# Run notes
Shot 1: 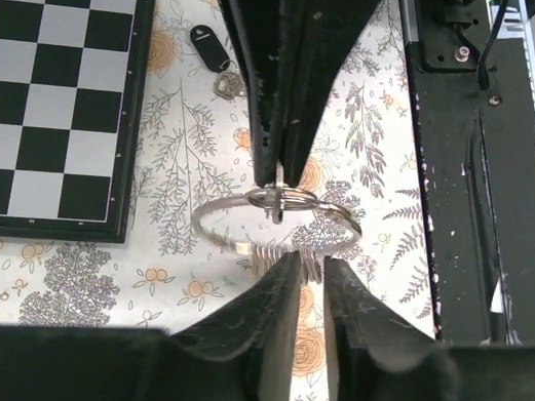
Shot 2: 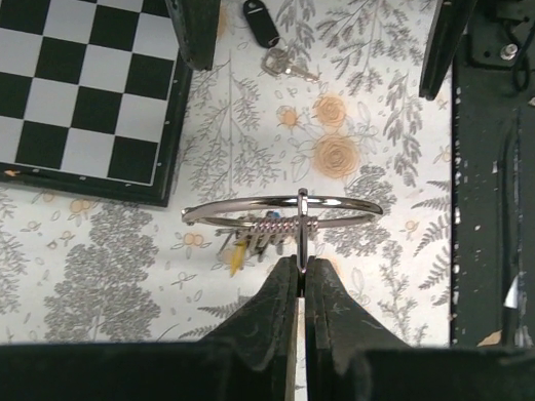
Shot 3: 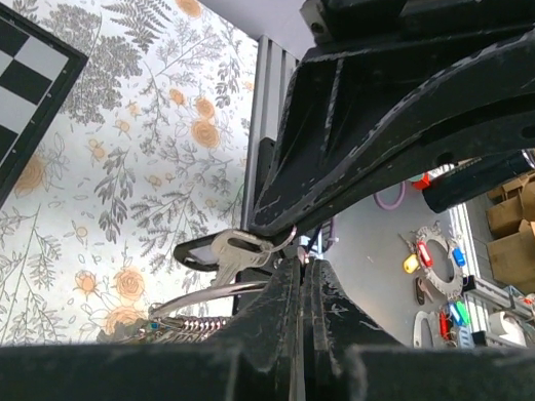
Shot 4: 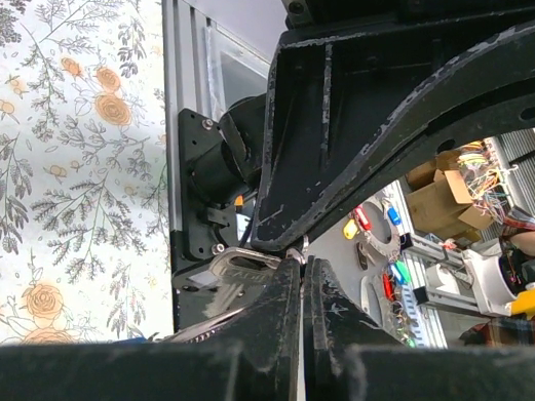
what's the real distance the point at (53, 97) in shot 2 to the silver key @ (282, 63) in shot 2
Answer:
approximately 7.6 in
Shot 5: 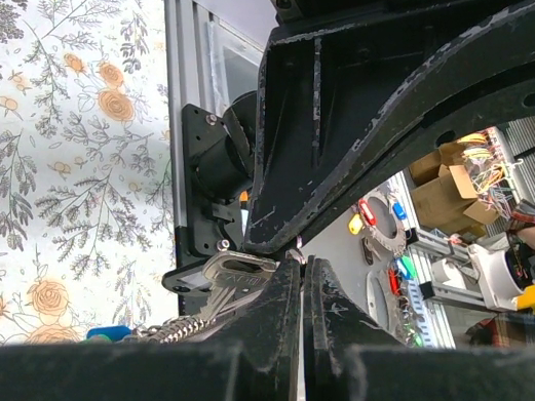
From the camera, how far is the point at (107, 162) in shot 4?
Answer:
approximately 18.1 in
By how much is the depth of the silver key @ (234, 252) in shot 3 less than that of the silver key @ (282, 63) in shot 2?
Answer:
8.7 in
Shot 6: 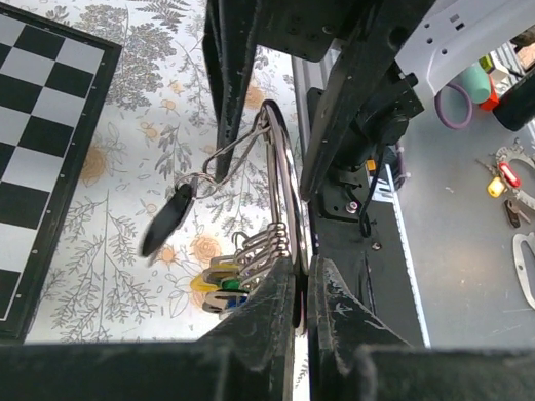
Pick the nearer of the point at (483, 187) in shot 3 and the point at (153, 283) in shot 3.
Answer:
the point at (153, 283) in shot 3
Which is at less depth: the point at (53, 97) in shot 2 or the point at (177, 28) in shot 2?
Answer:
the point at (177, 28) in shot 2
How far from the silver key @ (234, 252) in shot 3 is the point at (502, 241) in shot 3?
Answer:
approximately 125.8 in
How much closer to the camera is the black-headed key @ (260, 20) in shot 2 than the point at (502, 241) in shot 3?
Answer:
98.4 in
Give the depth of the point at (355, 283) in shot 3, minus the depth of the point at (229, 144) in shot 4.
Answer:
7.1 in
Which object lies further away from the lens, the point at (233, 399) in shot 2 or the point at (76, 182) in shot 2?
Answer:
the point at (76, 182) in shot 2
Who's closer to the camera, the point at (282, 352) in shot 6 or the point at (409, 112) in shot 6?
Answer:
the point at (282, 352) in shot 6
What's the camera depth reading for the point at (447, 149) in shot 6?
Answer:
approximately 26.2 in
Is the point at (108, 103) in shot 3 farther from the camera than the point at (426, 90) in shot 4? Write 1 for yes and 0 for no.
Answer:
1
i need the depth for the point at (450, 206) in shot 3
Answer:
approximately 33.3 in
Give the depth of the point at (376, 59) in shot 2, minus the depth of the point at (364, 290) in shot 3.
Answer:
-8.9 in
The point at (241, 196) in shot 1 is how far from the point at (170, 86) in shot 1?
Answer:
approximately 4.6 in
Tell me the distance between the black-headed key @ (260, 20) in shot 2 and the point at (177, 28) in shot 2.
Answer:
approximately 11.4 in
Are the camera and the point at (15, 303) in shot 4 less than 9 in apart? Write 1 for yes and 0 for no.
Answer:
0
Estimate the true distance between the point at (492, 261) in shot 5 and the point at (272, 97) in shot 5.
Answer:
approximately 38.7 in
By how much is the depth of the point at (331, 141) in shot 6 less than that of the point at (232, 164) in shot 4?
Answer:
11.6 in
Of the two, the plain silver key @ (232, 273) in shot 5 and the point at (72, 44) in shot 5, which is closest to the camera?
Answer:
the plain silver key @ (232, 273) in shot 5
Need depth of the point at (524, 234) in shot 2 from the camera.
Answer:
approximately 15.1 in
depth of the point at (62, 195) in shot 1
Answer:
approximately 13.9 in
